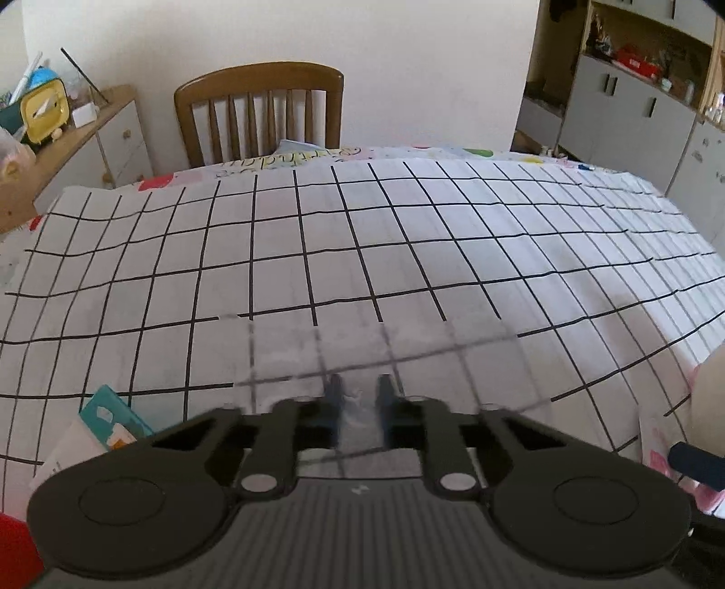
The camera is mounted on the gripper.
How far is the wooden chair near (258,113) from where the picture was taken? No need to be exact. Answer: Around 80 centimeters.
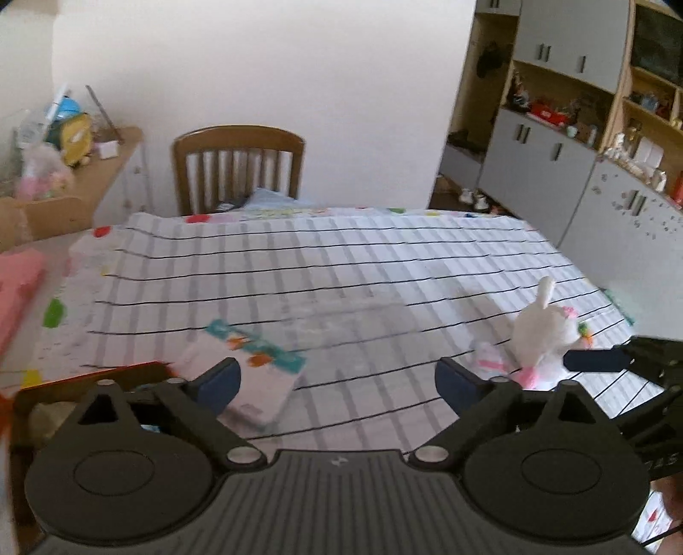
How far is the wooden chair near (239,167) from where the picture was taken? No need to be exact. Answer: Around 104 centimeters.
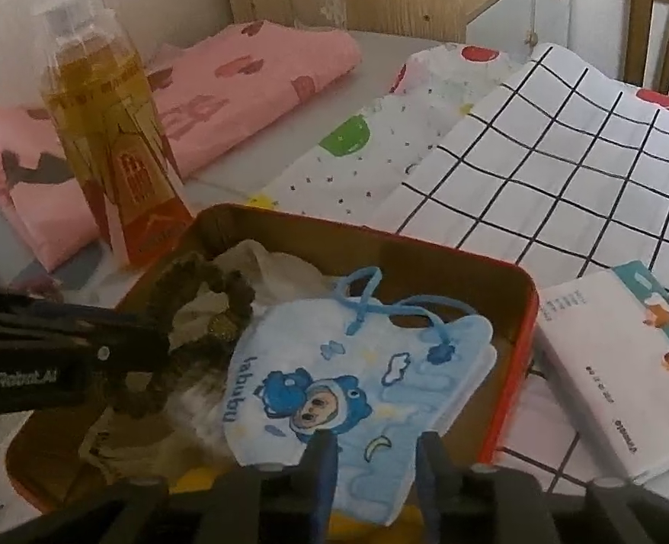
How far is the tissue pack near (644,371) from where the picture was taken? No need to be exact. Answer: Around 24 centimeters.
